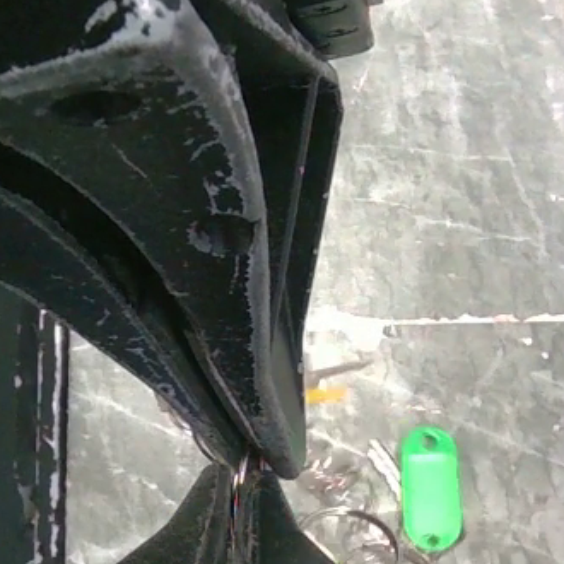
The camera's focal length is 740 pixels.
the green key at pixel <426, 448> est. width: 2.2 centimetres
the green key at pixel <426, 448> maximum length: 5.0 centimetres
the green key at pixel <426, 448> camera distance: 29.8 centimetres
